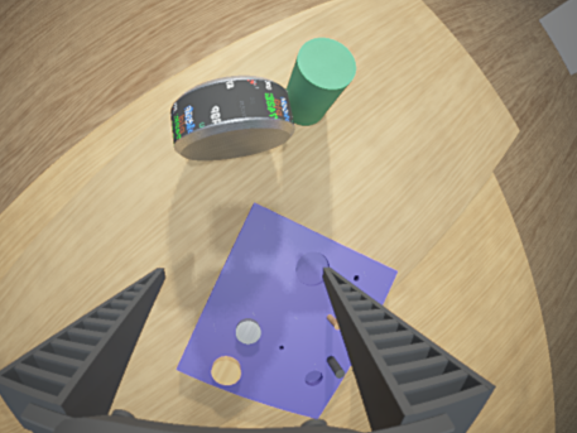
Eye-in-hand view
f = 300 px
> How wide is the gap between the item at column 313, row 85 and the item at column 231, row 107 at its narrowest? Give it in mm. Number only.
5
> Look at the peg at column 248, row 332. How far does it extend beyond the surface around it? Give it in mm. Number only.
8
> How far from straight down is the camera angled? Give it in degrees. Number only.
9
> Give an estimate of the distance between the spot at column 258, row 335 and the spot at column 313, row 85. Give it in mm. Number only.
182
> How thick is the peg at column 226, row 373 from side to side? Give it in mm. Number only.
23
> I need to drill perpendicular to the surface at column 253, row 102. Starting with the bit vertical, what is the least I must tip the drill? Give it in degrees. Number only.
18
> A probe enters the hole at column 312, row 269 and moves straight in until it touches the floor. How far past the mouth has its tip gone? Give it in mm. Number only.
5
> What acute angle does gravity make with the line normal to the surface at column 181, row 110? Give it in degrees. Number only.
48
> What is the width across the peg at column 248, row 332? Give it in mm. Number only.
19
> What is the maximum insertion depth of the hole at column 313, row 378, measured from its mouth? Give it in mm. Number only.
7
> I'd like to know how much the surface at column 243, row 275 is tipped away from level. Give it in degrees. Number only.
0
